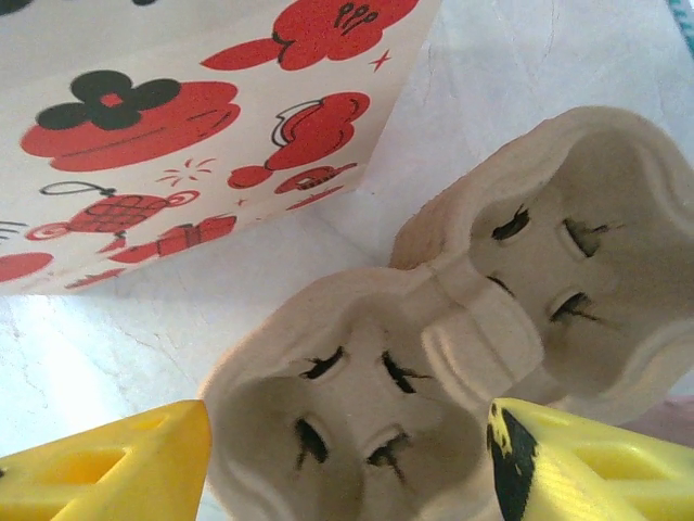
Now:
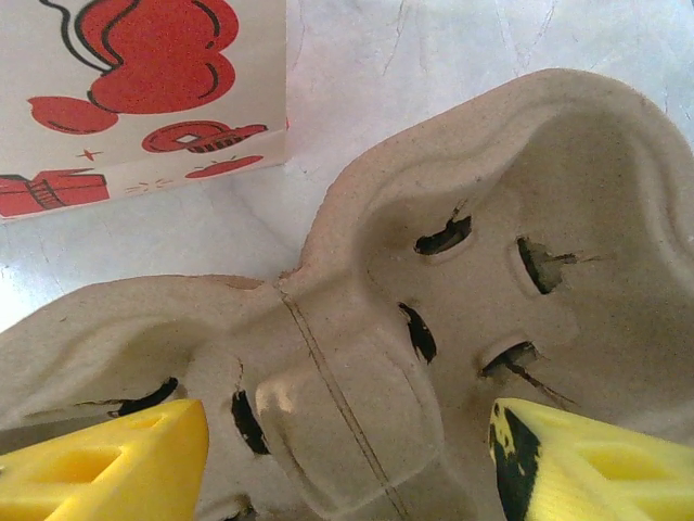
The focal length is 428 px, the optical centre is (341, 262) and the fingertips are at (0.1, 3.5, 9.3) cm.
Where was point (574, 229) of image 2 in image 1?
[603, 208]
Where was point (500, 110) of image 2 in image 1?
[548, 138]
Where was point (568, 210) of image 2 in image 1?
[597, 195]
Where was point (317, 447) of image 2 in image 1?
[467, 361]
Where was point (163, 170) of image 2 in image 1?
[275, 207]
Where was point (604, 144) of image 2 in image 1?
[617, 149]
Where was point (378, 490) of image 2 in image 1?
[509, 383]
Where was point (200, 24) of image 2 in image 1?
[347, 110]
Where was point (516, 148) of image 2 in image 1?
[561, 160]
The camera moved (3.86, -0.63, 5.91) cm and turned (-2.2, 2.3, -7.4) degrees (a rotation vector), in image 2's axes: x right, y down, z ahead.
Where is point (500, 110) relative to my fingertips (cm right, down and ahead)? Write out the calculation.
Same point in image 1: (548, 138)
Lens distortion: small
Without the rotation = (548, 138) rotated by (2.2, -2.3, 7.4) degrees = (544, 149)
Parallax in x = 544 - 500 = 44 px
Pixels from centre = 544 - 341 = 203 px
Depth = (focal length * move right - pixels from centre * move ahead) / parallax = (428 * 3.86 - 203 * 5.91) / 44 = (1652.08 - 1199.73) / 44 = 452.35 / 44 = 10.3 cm
Right of the camera = (x - centre x) * depth / focal length = (500 - 341) * 10.3 / 428 = 3.8 cm
Down from the camera = (y - centre y) * depth / focal length = (110 - 262) * 10.3 / 428 = -3.7 cm
From the fingertips = (right, down, depth) - fingertips = (3.8, -3.7, 10.3) - (0.1, 3.5, 9.3) = (3.7, -7.2, 1.0) cm
If I closed now, would that point be between the fingertips? no
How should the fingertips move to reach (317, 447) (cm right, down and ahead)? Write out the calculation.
Same point in image 1: (467, 361)
Lens distortion: small
Without the rotation = (467, 361) rotated by (2.2, -2.3, 7.4) degrees = (435, 357)
Parallax in x = 435 - 317 = 118 px
Pixels from centre = 435 - 341 = 94 px
Depth = (focal length * move right - pixels from centre * move ahead) / parallax = (428 * 3.86 - 94 * 5.91) / 118 = (1652.08 - 555.54) / 118 = 1096.54 / 118 = 9.3 cm
Right of the camera = (x - centre x) * depth / focal length = (317 - 341) * 9.3 / 428 = -0.5 cm
Down from the camera = (y - centre y) * depth / focal length = (447 - 262) * 9.3 / 428 = 4.0 cm
From the fingertips = (right, down, depth) - fingertips = (-0.5, 4.0, 9.3) - (0.1, 3.5, 9.3) = (-0.6, 0.5, 0.0) cm
If I closed now, would that point be between the fingertips? yes
